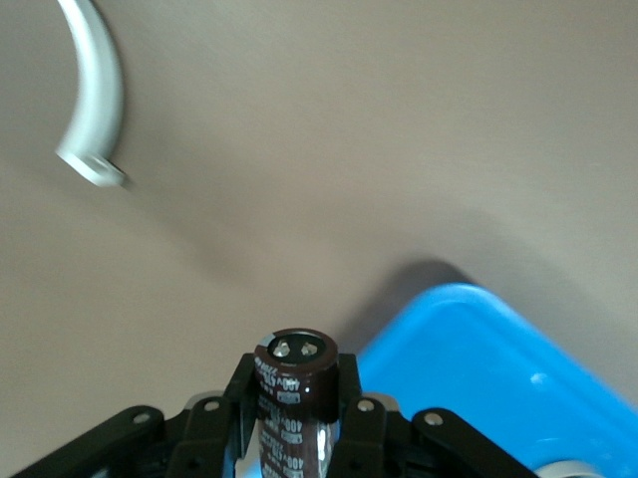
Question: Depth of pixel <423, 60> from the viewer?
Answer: approx. 24.3 centimeters

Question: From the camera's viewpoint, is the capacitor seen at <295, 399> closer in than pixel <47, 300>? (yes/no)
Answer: yes

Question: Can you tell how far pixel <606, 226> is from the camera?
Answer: approx. 27.3 centimeters

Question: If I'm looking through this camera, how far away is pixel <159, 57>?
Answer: approx. 24.4 centimeters

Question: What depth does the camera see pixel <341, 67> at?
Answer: approx. 24.5 centimeters

